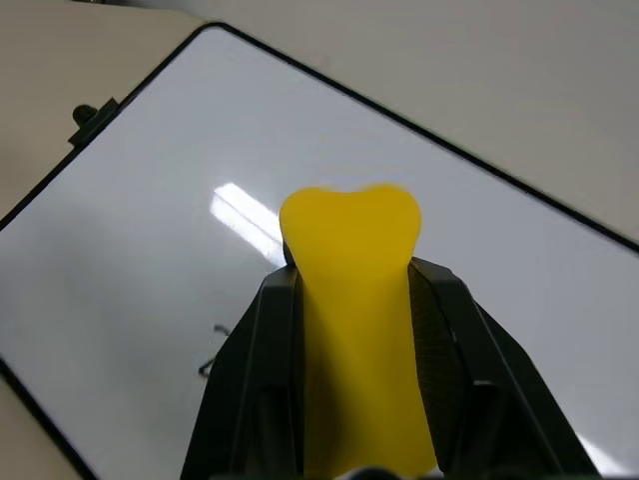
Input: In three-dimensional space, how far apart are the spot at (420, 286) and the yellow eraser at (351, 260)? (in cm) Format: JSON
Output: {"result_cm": 1.8}
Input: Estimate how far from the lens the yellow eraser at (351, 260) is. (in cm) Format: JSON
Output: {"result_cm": 9.6}
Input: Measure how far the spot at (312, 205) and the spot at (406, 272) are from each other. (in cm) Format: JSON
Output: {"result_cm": 3.0}
